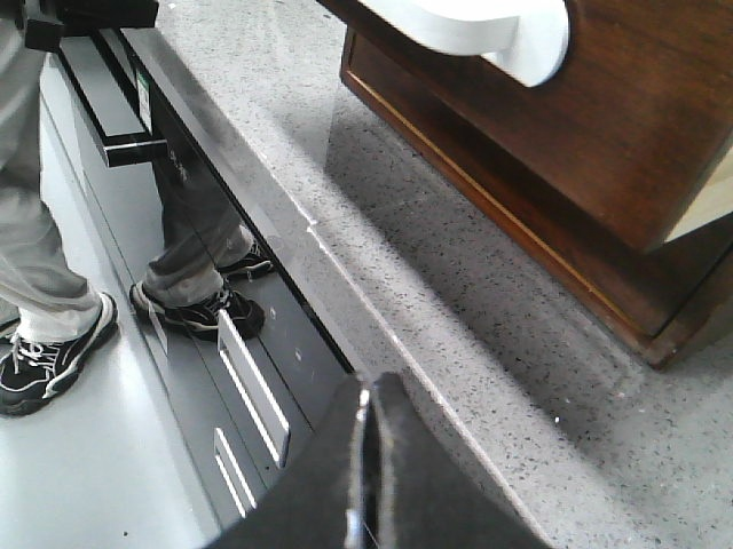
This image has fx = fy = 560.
Operator: Tell me how far into the scene the spot at pixel (687, 384) sits, measured from the camera. I need it in millimeters. Format: JSON
Robot: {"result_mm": 300}
Operator: Give me the direct distance from the spot at pixel (639, 476) to the spot at pixel (507, 265). I need it in millimeters. Format: JSON
Robot: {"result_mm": 137}
Operator: Out of the spot at pixel (507, 265) and the spot at pixel (621, 55), which is closer in? Format: JSON
Robot: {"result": "spot at pixel (621, 55)"}
